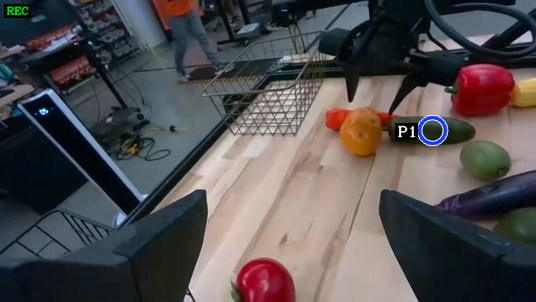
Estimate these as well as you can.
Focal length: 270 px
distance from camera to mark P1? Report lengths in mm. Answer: ~427 millimeters
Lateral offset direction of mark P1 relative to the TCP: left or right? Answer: right
